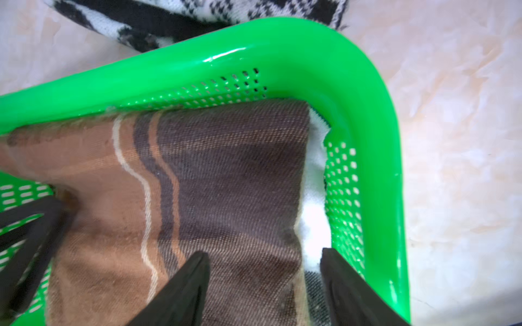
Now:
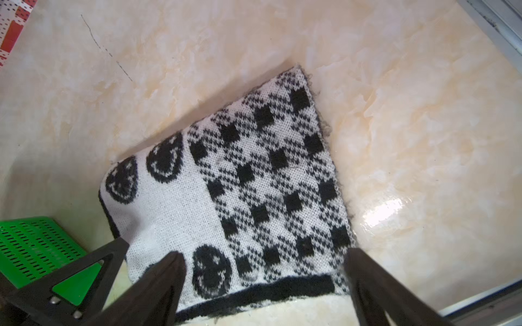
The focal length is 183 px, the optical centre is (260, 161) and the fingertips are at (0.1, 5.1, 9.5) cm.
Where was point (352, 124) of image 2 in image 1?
[456, 83]
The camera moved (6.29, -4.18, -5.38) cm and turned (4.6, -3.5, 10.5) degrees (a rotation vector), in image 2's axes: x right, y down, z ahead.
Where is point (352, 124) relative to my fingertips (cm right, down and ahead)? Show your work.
Same point in image 1: (456, 83)
Lens distortion: small
Corrected for the turn = (456, 83) rotated by (-4.6, 3.5, -10.5) degrees = (456, 59)
Parallax in x = 456 − 352 = 104 px
Pixels from centre = 456 − 260 = 196 px
Depth = (focal length × move right − pixels from centre × move ahead) ÷ parallax = (183 × 6.29 − 196 × (-5.38)) ÷ 104 = (1151.07 − (-1054.48)) ÷ 104 = 2205.55 ÷ 104 = 21.2 cm
Right of the camera ≈ 10.6 cm
Down from the camera ≈ -4.1 cm
From the fingertips = (right, down, depth) − fingertips = (10.6, -4.1, 21.2) − (0.1, 5.1, 9.5) = (10.5, -9.2, 11.7) cm
Between the fingers? no
